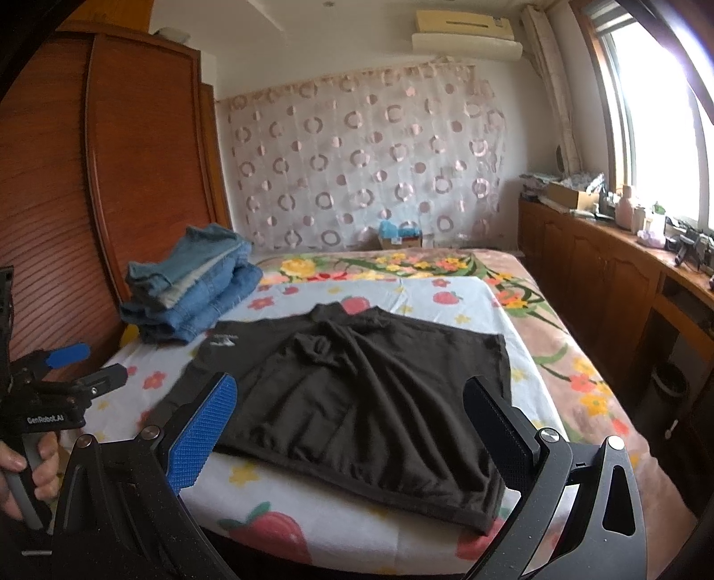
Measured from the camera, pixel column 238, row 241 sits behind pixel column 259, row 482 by 31.5 centimetres.
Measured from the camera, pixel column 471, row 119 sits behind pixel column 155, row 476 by 156.5 centimetres.
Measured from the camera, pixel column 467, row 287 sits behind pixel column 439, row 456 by 28.4 centimetres.
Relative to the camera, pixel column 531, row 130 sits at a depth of 154.1 centimetres.
